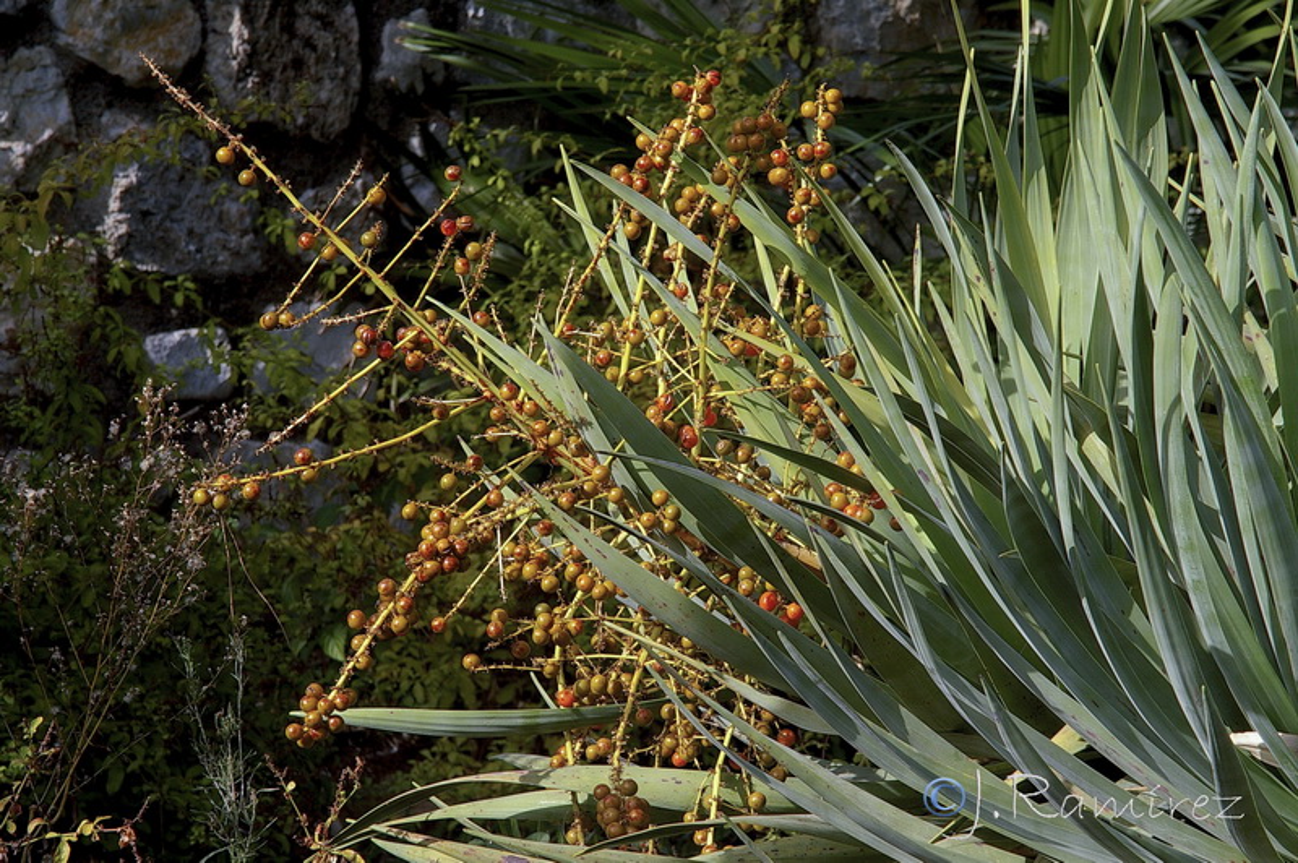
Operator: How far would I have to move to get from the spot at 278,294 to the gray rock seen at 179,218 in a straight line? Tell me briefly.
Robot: Roughly 0.16 metres.
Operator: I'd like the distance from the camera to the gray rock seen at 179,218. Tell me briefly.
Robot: About 2.53 metres.
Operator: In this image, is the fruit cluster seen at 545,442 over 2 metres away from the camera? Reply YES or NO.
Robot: NO
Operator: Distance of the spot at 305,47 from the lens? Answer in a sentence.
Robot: That's 2.57 metres.
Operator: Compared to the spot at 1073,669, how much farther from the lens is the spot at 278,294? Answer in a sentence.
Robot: The spot at 278,294 is farther by 1.34 metres.
